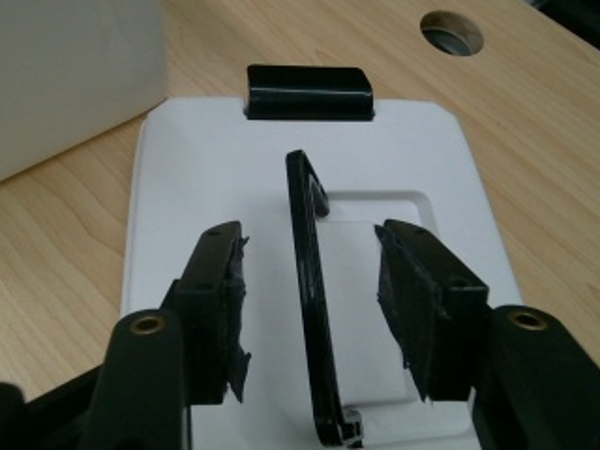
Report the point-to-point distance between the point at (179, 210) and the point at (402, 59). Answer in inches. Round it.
8 inches
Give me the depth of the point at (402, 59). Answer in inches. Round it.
11 inches
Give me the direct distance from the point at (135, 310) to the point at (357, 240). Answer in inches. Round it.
4 inches
